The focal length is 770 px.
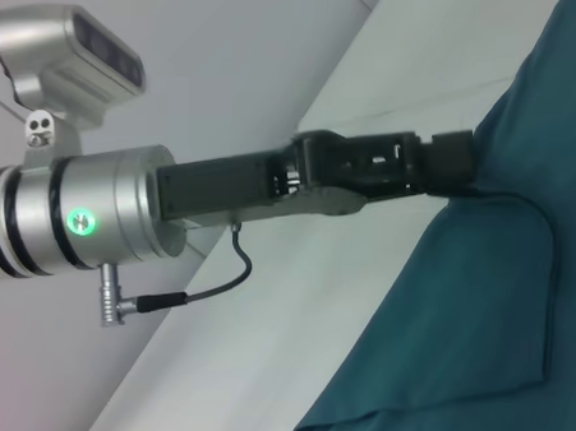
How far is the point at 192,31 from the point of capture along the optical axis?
0.940m

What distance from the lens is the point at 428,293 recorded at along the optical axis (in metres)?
0.494

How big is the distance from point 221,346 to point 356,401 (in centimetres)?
25.7

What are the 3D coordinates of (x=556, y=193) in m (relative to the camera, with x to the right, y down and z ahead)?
(0.160, -0.013, 0.456)

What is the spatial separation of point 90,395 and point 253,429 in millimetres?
398

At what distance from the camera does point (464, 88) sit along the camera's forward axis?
0.655 meters

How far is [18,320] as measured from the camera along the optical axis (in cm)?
87.6

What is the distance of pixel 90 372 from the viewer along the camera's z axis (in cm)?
91.3

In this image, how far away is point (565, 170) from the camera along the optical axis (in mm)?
464

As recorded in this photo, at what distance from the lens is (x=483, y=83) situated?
2.071ft

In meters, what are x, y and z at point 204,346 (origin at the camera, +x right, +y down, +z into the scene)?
(-0.080, 0.127, 0.753)

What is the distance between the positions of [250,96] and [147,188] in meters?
0.577

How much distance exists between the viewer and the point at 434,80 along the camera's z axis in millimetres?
714

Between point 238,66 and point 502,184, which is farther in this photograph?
point 238,66

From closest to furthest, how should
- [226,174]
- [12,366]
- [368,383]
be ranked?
[226,174], [368,383], [12,366]

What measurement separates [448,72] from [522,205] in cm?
25.9

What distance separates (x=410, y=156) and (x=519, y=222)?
3.67 inches

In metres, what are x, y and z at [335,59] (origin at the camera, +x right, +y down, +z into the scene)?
(0.063, -0.209, 1.030)

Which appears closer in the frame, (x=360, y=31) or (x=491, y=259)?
(x=491, y=259)

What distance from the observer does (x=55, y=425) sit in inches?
35.42

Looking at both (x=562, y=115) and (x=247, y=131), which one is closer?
(x=562, y=115)

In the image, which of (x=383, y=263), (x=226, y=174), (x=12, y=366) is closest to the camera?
(x=226, y=174)

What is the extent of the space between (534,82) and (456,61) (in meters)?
0.152
